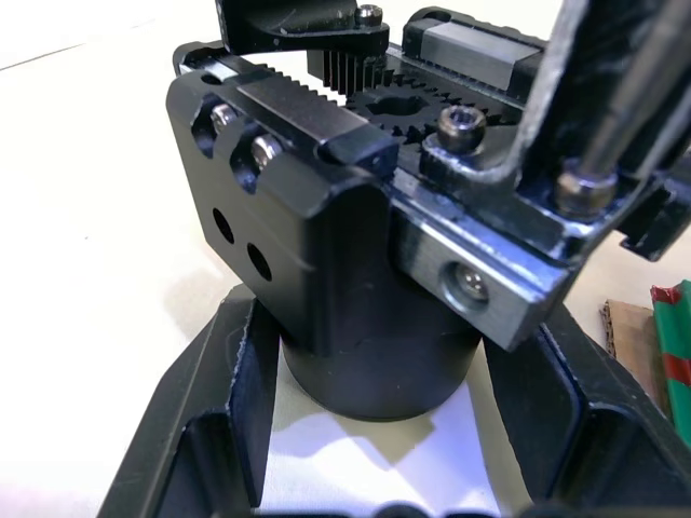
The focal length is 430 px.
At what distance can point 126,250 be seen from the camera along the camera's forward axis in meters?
0.121

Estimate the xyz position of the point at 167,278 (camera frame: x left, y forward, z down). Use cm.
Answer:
(4.8, 11.5, 0.6)

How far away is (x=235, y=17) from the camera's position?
0.075m

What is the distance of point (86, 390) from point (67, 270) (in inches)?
1.55

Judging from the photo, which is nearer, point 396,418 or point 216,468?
point 216,468

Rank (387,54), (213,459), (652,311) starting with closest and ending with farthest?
(213,459)
(387,54)
(652,311)

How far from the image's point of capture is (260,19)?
3.05 inches

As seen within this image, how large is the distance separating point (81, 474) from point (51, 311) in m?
0.044

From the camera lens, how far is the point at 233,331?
0.069 metres

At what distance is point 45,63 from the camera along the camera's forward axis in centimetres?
21.1

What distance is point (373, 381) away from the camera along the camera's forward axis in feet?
0.258

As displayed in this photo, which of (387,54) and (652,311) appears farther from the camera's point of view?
(652,311)

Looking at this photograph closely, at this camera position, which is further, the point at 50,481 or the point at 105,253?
the point at 105,253

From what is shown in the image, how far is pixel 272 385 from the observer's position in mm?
78

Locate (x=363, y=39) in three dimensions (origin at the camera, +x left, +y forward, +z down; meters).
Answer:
(-0.003, 0.078, -0.040)

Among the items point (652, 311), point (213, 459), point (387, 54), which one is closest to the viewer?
point (213, 459)

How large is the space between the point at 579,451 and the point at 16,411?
10.7cm

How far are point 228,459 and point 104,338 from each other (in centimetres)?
5.8

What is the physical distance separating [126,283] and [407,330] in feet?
0.270

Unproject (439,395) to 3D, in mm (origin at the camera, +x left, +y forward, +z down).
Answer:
(-20, 91, 30)

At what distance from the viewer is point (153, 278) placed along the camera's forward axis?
0.115 m

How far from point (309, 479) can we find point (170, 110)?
0.243ft

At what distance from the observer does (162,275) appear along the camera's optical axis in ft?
0.378
